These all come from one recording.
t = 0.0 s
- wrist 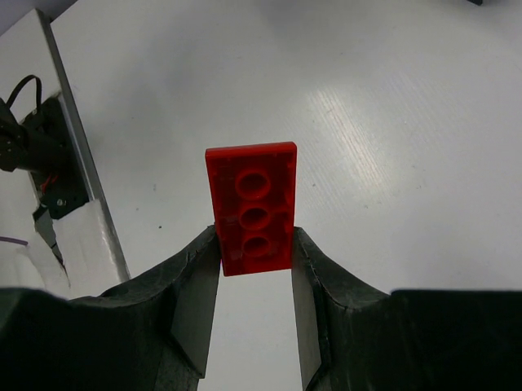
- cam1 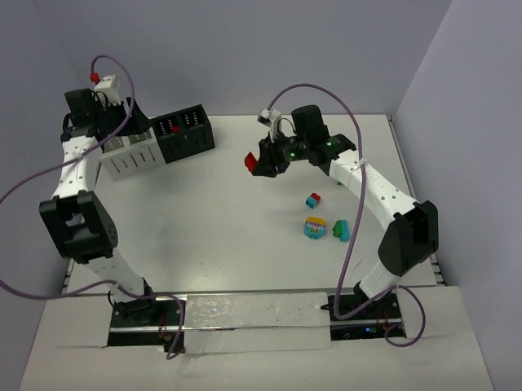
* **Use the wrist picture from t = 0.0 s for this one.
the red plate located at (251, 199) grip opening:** 3 cm.
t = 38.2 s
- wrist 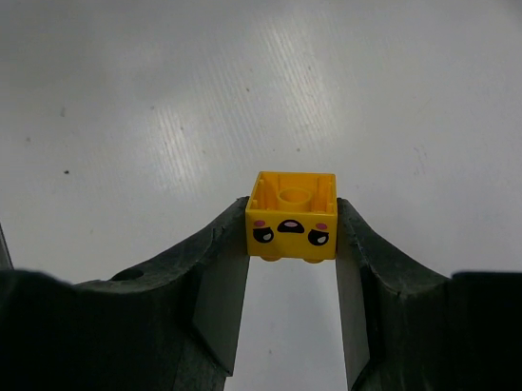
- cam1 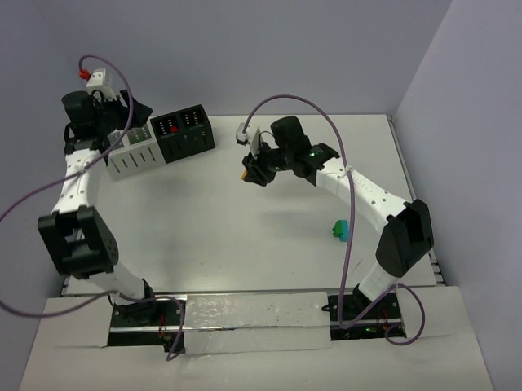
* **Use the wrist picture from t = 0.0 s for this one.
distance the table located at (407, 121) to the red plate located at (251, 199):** 29 cm.
